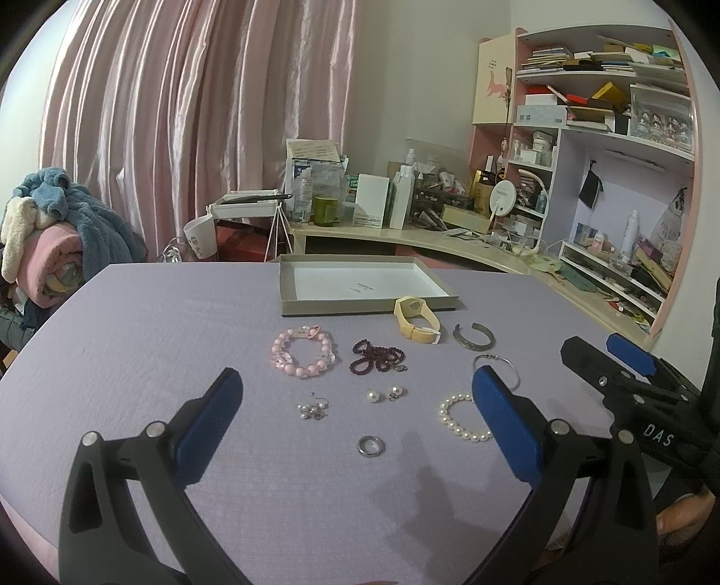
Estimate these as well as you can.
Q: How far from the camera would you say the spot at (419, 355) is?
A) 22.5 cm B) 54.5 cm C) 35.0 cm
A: C) 35.0 cm
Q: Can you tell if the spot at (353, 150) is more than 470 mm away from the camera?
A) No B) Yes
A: B) Yes
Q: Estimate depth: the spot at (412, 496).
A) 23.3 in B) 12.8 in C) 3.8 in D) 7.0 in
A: D) 7.0 in
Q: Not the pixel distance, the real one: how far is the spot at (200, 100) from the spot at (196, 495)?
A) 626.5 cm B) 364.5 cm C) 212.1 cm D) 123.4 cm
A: D) 123.4 cm
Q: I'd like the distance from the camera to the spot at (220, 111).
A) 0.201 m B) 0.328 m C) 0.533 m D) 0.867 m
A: D) 0.867 m
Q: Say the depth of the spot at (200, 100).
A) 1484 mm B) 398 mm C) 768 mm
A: C) 768 mm
